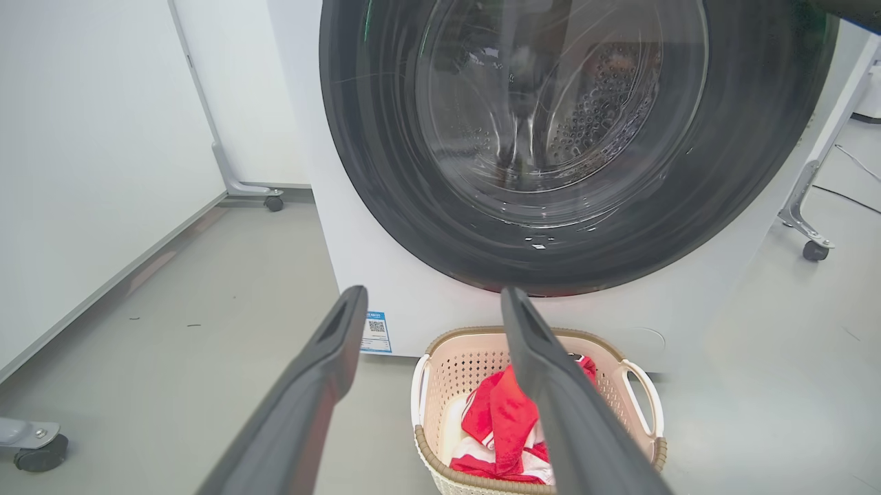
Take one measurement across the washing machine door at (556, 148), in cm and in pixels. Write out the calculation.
Actual size: about 45.2 cm
Endpoints: (336, 148), (792, 148)
Size in the image = 792 - 336 = 456 px
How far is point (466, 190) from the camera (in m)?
0.45
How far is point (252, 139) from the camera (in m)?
1.07
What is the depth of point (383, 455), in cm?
49.1
